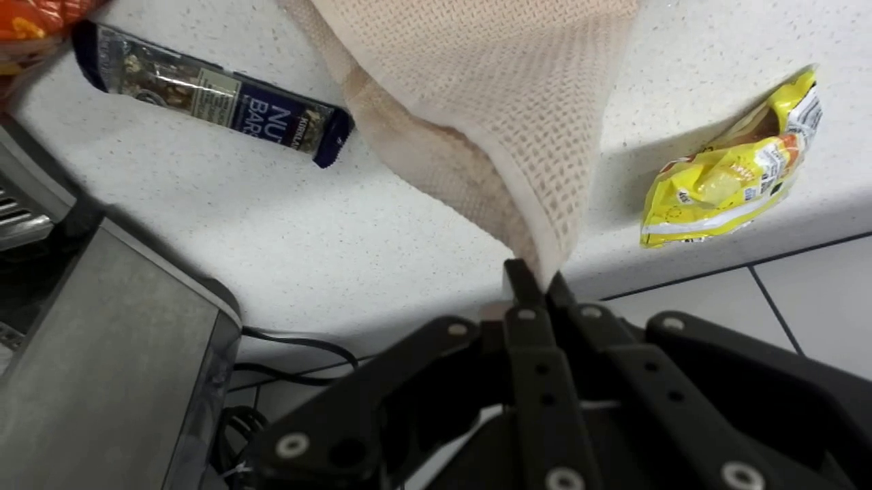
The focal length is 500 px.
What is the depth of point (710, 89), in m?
0.350
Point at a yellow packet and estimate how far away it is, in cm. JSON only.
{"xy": [736, 169], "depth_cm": 32.2}
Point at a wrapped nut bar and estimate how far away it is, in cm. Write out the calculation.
Pixel: (219, 99)
Opposite edges: (199, 119), (217, 66)
Size in pixels = √((217 - 199)² + (119 - 66)²) = 56 px
Real size ≈ 3.5 cm
Depth = focal length × real size / size in pixels = 500 × 3.5 / 56 = 31.2 cm
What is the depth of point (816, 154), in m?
0.411
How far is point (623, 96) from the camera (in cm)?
34.9
